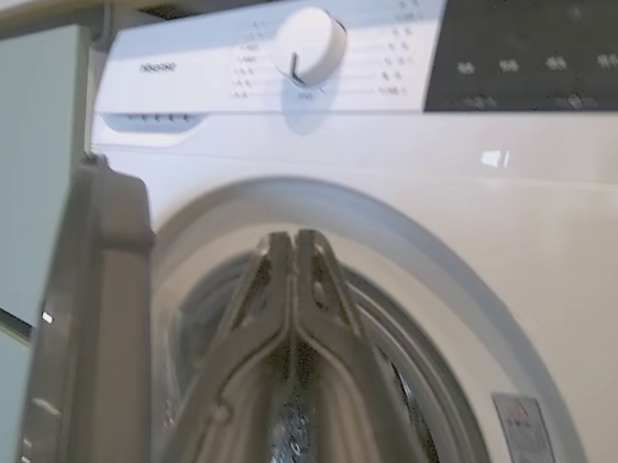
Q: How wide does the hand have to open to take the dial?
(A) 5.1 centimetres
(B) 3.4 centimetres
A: A
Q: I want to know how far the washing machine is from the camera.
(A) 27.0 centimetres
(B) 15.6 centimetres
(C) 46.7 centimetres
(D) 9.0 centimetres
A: A
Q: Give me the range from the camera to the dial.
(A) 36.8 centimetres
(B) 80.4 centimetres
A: A
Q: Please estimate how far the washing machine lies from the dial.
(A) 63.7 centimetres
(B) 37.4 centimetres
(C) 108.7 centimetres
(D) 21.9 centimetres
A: D
